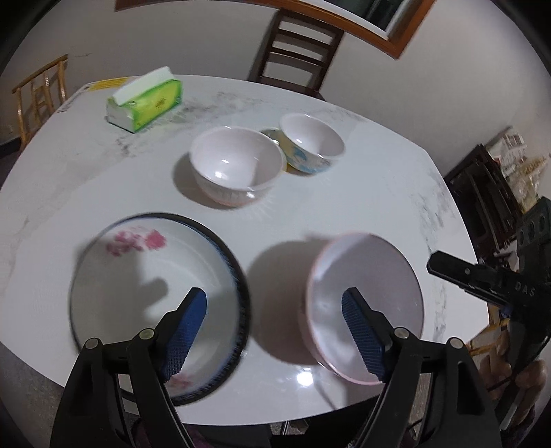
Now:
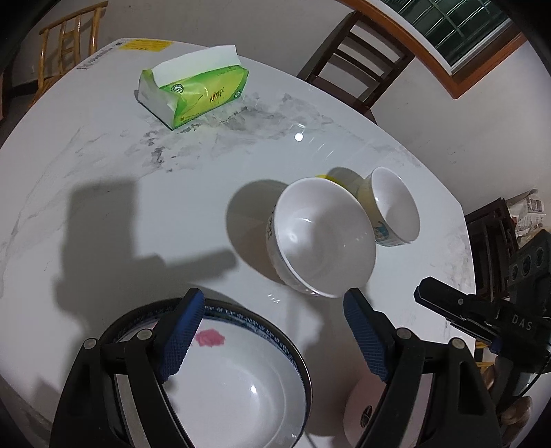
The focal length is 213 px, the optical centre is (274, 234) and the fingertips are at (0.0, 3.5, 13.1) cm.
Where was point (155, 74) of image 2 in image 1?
[115, 98]
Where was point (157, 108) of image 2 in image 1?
[121, 121]
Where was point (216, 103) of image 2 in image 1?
[162, 109]
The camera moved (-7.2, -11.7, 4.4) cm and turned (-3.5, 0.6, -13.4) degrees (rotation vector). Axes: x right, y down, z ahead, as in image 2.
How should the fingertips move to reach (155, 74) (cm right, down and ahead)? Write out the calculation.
Match in image 1: (115, 98)
Lens distortion: too large to triangulate
Estimated depth ≈ 16.2 cm
Right of the camera ≈ -13.7 cm
Down from the camera ≈ -18.3 cm
Offset = (right, down, depth) − fingertips = (-13.7, -18.3, 16.2) − (0.0, 3.5, 13.1) = (-13.7, -21.8, 3.1) cm
Would the fingertips close on that exact spot? no
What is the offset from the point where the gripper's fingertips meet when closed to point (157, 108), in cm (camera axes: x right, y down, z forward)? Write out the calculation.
Match in image 1: (121, 121)
Lens distortion: too large to triangulate
Estimated depth ≈ 21.2 cm
Right of the camera ≈ -15.5 cm
Down from the camera ≈ -16.6 cm
Offset = (right, down, depth) − fingertips = (-15.5, -16.6, 21.2) − (0.0, 3.5, 13.1) = (-15.5, -20.1, 8.1) cm
Would the fingertips close on that exact spot? no
